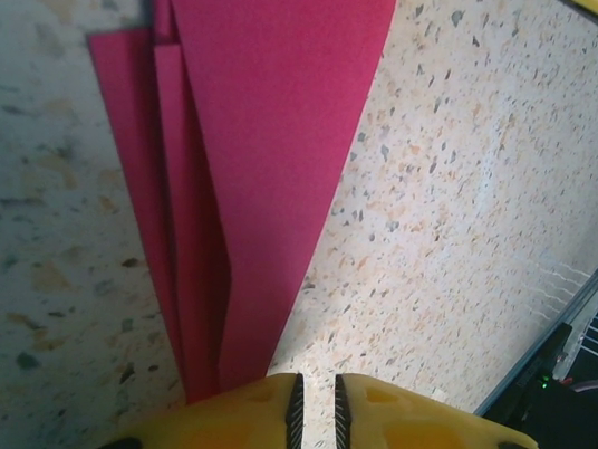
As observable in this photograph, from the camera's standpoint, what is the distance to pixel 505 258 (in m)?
0.19

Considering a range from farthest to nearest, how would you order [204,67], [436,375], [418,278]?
[436,375] → [418,278] → [204,67]

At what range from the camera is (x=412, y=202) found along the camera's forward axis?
11.0 centimetres

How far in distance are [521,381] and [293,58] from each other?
375mm

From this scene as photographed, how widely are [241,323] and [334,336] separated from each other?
0.121 feet

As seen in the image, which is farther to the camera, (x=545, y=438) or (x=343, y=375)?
(x=545, y=438)

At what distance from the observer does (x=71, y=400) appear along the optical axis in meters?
0.06

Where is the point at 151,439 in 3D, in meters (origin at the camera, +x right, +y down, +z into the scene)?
(-0.021, 0.031, 0.062)

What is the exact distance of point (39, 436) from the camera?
0.201ft

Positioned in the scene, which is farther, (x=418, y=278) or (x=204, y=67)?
(x=418, y=278)

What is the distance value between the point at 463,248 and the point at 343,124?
0.09 m

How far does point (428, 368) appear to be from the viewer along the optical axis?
0.572 ft

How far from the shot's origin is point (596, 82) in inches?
7.15

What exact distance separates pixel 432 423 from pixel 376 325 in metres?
0.06

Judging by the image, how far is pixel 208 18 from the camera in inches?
2.10

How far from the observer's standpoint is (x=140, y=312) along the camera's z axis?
65 millimetres

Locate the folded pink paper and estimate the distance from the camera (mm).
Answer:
[268, 134], 66 mm

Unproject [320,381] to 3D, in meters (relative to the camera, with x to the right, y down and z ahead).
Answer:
(0.006, 0.041, 0.114)
